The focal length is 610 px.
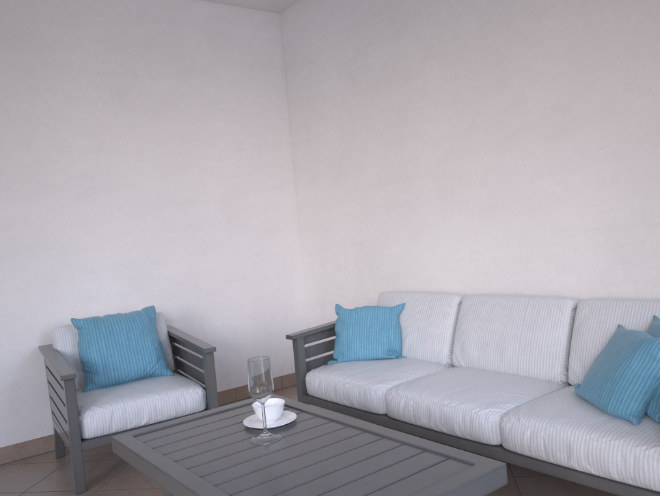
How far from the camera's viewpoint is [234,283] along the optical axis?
4.43m

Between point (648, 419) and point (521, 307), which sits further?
point (521, 307)

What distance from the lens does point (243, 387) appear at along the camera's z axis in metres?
4.45

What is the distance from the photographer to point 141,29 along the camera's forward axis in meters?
4.07

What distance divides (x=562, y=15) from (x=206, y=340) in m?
2.99

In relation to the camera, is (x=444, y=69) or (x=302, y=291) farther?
(x=302, y=291)

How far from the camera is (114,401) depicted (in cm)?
311

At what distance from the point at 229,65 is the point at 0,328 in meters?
2.37

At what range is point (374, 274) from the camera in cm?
413

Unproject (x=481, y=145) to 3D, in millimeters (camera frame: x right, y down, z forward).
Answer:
(831, -562, 3339)

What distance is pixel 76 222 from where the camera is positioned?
3.78m

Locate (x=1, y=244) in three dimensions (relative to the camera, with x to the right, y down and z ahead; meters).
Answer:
(-1.92, -0.02, 3.52)

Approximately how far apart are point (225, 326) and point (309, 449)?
98.5 inches

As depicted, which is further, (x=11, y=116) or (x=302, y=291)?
(x=302, y=291)

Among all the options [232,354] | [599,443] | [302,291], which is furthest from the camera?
[302,291]

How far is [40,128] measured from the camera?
12.0 feet

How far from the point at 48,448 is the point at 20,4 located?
267cm

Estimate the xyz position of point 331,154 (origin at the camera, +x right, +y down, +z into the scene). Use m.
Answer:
(0.01, -0.67, 4.39)

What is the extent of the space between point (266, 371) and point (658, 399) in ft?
4.45

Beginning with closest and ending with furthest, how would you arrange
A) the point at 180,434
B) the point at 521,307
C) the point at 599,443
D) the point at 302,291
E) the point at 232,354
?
1. the point at 599,443
2. the point at 180,434
3. the point at 521,307
4. the point at 232,354
5. the point at 302,291

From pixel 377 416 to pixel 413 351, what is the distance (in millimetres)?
575

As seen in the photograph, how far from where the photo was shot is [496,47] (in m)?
3.21

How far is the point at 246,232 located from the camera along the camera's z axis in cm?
451
